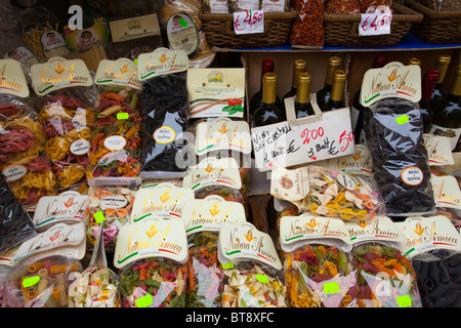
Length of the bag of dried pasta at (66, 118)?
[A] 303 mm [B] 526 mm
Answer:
[A]
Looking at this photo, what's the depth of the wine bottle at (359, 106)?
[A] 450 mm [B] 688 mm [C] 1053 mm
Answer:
[C]
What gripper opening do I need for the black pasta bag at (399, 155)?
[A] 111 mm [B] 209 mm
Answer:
[A]
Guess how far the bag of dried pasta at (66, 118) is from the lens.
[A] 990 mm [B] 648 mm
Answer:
[A]
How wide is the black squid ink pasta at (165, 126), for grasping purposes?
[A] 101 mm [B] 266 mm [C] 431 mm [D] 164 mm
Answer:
[A]
